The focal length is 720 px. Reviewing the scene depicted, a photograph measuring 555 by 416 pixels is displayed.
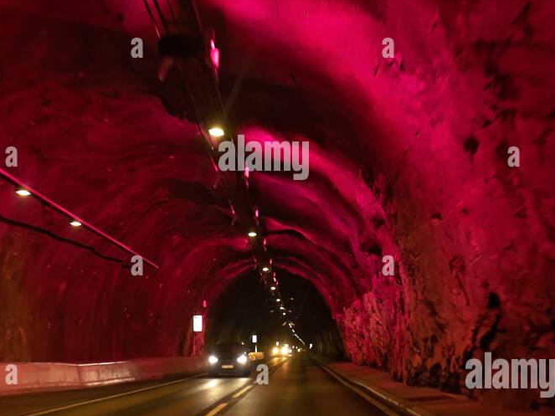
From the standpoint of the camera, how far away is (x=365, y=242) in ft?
84.1

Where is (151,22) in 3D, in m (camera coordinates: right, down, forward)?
(-2.38, -3.49, 13.36)

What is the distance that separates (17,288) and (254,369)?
926 inches

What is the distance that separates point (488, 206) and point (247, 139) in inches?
366

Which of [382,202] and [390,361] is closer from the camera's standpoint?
[382,202]

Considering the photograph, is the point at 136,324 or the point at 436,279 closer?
the point at 436,279

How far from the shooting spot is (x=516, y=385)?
13.1 metres

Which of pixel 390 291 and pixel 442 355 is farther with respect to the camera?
pixel 390 291

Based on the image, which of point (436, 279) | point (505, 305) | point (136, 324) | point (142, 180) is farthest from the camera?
point (136, 324)

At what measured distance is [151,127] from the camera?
20.2 m

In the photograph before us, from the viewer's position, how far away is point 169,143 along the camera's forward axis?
2165 centimetres

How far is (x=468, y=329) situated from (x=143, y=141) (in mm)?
10968

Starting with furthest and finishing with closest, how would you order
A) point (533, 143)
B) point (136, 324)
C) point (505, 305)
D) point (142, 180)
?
1. point (136, 324)
2. point (142, 180)
3. point (505, 305)
4. point (533, 143)

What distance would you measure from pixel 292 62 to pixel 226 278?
38.7 m

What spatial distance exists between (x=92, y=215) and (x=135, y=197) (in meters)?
2.44

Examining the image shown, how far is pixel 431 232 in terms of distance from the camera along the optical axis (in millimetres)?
16677

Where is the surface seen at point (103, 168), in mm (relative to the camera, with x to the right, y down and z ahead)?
(-5485, -1239, 22427)

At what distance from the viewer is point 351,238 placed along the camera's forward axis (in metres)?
27.8

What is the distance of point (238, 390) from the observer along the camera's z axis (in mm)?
22229

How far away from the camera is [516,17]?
9548mm

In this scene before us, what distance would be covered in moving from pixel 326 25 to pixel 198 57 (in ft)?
8.98

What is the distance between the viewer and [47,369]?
23.2 metres

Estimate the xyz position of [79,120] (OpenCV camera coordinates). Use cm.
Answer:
(-521, -232, 1874)
